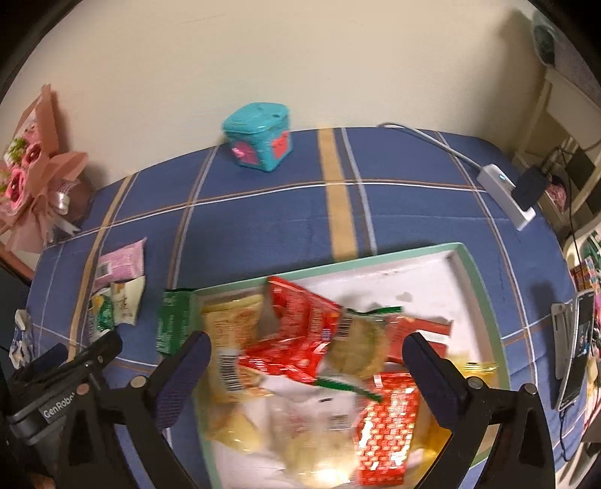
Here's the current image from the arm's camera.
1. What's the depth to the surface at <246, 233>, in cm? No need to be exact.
It's 27 centimeters away.
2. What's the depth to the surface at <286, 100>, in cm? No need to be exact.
It's 32 centimeters away.
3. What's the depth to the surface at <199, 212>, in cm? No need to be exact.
It's 30 centimeters away.
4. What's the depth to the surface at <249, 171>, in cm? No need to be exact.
It's 33 centimeters away.
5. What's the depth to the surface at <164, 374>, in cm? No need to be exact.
It's 7 centimeters away.
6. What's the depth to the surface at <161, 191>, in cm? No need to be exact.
It's 33 centimeters away.
